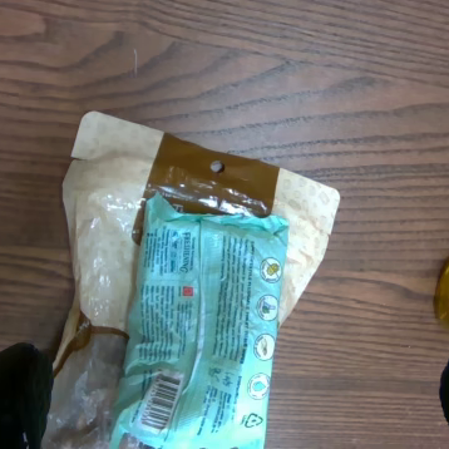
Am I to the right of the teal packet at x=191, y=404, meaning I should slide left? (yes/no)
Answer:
Yes.
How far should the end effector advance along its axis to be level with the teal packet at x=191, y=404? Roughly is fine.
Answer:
7 cm.
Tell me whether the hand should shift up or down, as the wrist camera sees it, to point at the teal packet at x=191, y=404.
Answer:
Down.
